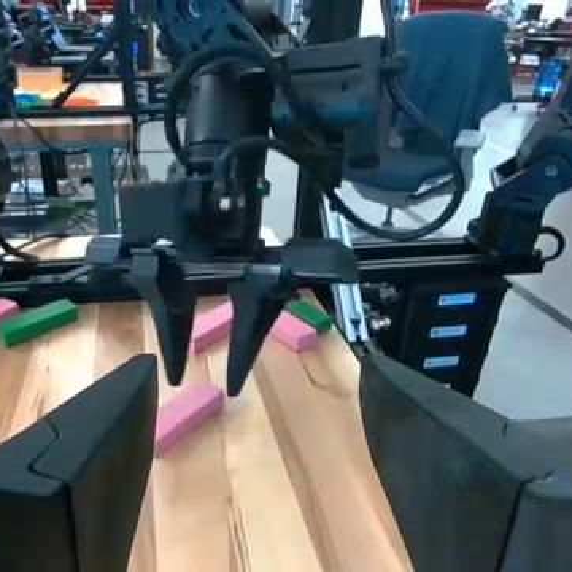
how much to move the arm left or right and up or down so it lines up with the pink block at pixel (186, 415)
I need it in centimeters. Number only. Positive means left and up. (3.3, -15.4)
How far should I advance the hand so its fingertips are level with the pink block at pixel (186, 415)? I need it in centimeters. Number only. 21.9
